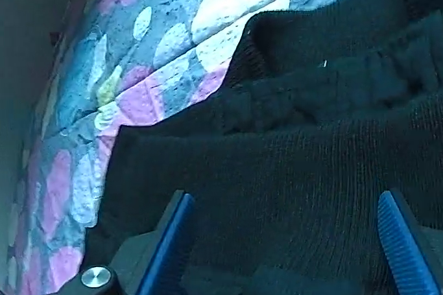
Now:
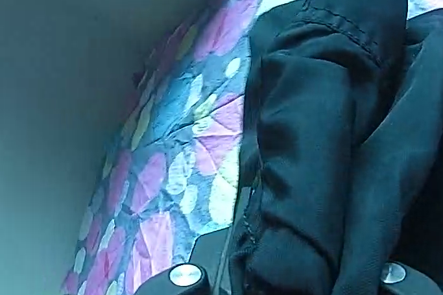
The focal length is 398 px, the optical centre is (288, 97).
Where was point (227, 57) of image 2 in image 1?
[136, 7]
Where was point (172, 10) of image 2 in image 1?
out of view
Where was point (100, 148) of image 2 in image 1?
[20, 129]
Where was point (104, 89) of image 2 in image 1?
[17, 57]
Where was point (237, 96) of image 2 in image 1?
[147, 73]
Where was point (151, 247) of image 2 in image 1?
out of view
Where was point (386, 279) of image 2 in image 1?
on the gripper
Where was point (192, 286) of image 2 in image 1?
on the gripper
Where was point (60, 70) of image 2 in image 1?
out of view
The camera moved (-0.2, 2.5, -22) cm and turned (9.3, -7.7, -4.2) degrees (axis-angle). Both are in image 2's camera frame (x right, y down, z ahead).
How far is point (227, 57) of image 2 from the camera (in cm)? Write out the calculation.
In image 1: (136, 7)
Lens distortion: too large to triangulate
Depth ≈ 63.0 cm
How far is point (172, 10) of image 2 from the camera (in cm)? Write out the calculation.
In image 1: out of view, so can't triangulate
Depth ≈ 114.6 cm
